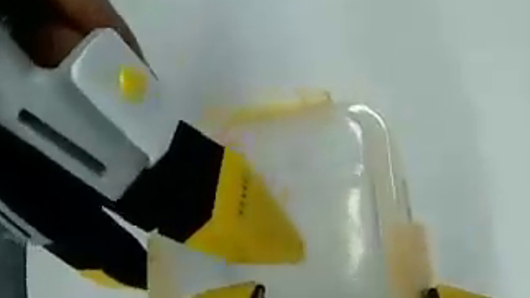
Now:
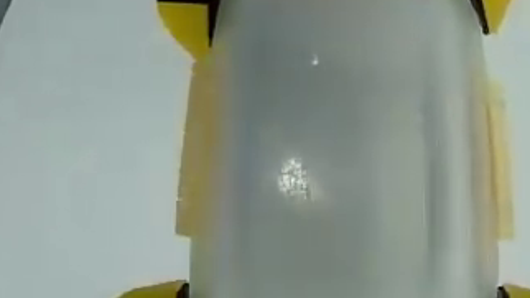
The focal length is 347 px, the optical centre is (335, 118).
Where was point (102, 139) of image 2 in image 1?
hidden
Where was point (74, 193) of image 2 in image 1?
hidden
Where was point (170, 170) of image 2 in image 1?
hidden
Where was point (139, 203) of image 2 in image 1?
hidden
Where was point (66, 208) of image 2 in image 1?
hidden
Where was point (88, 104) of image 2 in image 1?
hidden
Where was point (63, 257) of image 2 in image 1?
hidden
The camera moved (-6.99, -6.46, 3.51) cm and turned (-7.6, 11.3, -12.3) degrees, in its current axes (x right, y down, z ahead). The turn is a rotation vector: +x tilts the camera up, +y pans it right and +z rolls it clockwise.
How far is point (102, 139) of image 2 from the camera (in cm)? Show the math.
In image 1: hidden, so can't triangulate
Depth ≈ 17.9 cm
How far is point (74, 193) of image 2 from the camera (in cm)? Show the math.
In image 1: hidden, so can't triangulate
Depth ≈ 16.8 cm
